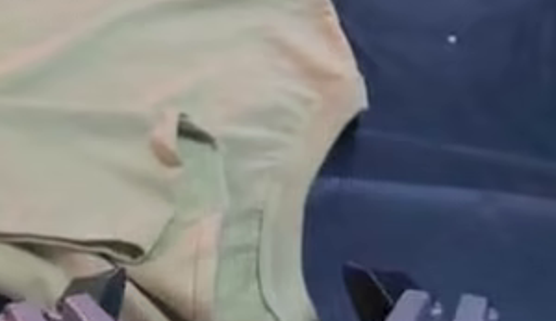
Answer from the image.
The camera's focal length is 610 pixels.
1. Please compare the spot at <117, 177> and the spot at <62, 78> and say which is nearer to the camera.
Of the spot at <117, 177> and the spot at <62, 78>, the lower depth value goes to the spot at <117, 177>.
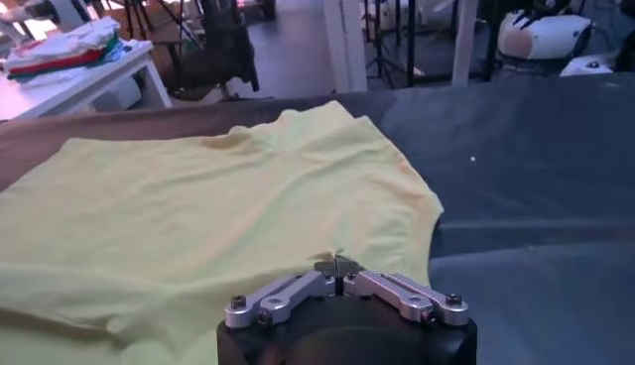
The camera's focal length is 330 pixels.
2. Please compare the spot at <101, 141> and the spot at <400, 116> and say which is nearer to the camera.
Of the spot at <101, 141> and the spot at <400, 116>, the lower depth value goes to the spot at <400, 116>.
